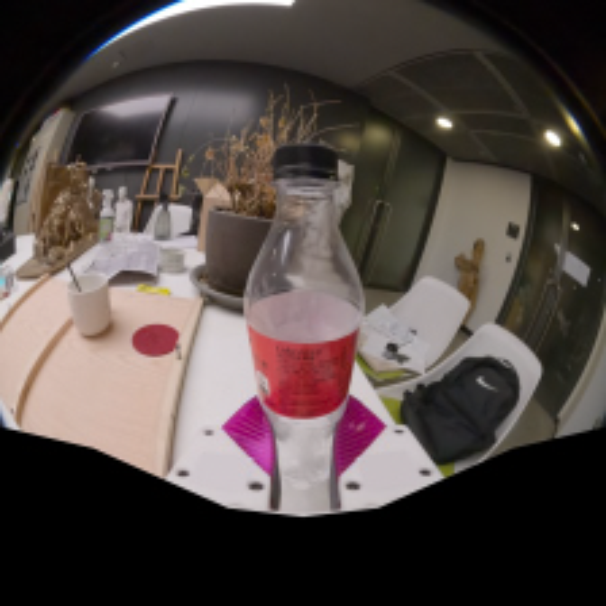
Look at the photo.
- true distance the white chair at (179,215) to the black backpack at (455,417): 2.049m
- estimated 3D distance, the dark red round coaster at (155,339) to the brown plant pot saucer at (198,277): 0.250m
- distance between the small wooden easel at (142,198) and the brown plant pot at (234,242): 2.340m
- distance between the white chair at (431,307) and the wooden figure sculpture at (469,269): 2.186m
